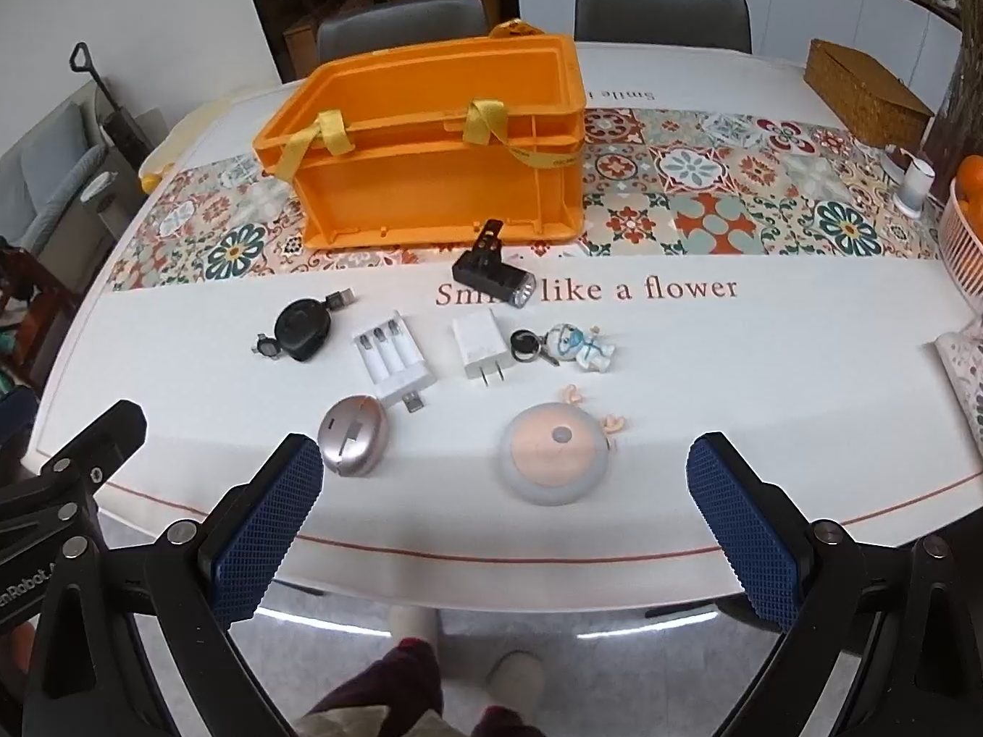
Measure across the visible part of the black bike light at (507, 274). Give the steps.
Real size ≈ 6.5 cm
Edges: (472, 247), (532, 294)
Size in the image = √((532 - 472)² + (294 - 247)²) = 76 px
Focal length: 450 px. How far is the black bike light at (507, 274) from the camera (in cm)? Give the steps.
Distance = focal length · real size / size in the image = 450 · 6.5 / 76 = 38.5 cm
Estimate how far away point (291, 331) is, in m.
0.362
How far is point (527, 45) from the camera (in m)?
0.421
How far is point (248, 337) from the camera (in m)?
0.393
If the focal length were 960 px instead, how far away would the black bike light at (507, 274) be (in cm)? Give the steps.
Distance = focal length · real size / size in the image = 960 · 6.5 / 76 = 82.1 cm
